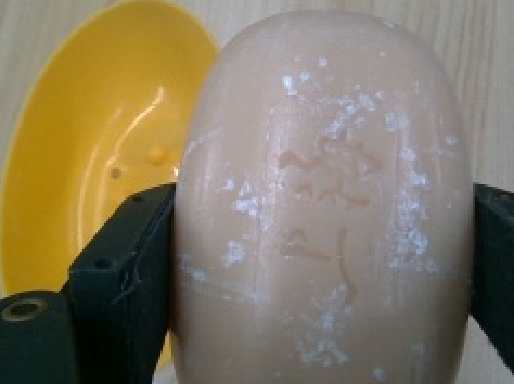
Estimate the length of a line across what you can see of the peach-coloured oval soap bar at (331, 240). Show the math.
Physical span ~ 5.3 cm
Endpoints: (174, 237), (471, 243)
Span in pixels = sqrt((471 - 174)**2 + (243 - 237)**2) = 297 px
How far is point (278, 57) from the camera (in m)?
0.083
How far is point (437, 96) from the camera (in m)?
0.084
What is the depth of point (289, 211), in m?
0.075
